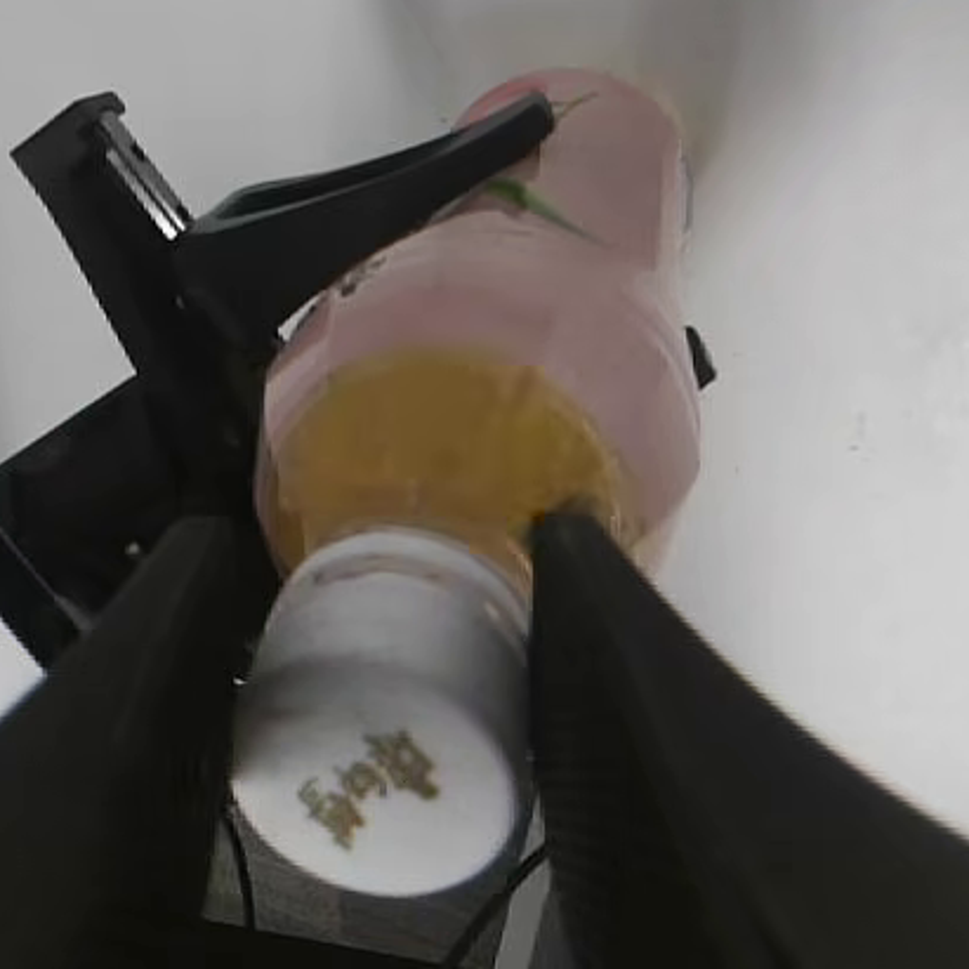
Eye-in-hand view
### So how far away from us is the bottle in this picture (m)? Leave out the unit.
0.103

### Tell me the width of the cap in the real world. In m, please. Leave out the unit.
0.027

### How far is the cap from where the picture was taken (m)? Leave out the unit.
0.106

